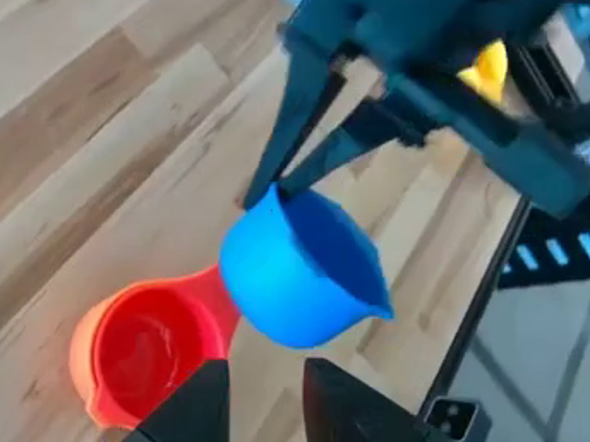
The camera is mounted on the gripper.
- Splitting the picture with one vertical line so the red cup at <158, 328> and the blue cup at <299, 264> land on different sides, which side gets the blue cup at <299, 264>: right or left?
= right
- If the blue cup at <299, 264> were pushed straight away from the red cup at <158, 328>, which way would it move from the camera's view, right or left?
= right
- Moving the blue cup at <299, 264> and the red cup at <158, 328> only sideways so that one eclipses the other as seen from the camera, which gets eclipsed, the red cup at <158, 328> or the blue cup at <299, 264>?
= the red cup
